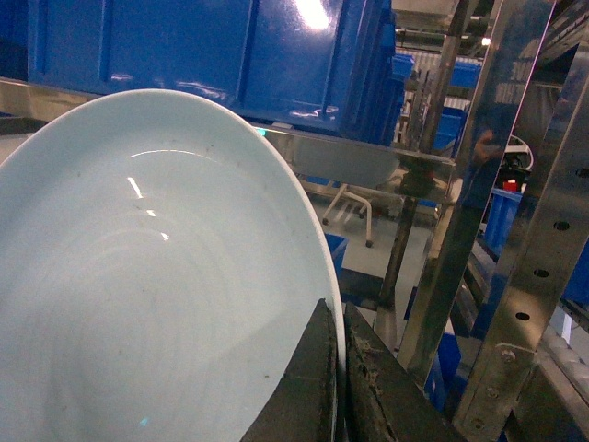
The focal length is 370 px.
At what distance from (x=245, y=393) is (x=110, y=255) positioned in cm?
7.4

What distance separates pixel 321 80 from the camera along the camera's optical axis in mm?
393

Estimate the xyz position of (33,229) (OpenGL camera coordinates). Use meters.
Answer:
(-0.107, -0.001, -0.147)

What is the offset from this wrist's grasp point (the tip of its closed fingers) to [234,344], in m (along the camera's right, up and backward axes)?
(-0.030, -0.014, -0.014)

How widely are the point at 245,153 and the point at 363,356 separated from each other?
0.232 ft

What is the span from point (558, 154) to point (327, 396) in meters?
0.365

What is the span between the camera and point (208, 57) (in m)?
0.420

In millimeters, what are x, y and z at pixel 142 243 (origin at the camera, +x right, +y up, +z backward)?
(-58, -6, -135)

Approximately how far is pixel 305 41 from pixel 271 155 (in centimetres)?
33.6

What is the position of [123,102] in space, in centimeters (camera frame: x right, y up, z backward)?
(-6.1, 4.4, -12.7)

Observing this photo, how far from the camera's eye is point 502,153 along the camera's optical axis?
1.074ft

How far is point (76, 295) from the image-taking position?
14.0 cm

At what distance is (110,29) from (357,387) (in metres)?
0.524

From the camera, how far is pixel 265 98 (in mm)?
411

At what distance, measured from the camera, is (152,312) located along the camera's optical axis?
0.127 meters

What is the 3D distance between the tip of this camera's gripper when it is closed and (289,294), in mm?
14

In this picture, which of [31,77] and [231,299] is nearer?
[231,299]

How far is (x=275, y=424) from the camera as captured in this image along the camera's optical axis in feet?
0.201

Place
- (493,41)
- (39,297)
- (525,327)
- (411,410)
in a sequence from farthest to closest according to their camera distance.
(525,327), (493,41), (39,297), (411,410)

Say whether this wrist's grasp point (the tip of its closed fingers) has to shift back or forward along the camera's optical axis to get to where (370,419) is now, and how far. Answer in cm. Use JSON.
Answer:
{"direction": "back", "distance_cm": 3.5}

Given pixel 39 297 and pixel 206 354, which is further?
pixel 39 297

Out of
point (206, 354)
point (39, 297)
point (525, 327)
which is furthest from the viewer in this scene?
point (525, 327)

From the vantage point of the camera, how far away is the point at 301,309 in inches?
3.99

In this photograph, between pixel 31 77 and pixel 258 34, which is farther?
pixel 31 77

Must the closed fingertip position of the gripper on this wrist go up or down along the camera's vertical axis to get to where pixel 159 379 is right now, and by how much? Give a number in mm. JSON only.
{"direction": "down", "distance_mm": 27}

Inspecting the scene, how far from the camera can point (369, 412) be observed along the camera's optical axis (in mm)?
67

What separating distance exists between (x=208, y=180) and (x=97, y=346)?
7.2 centimetres
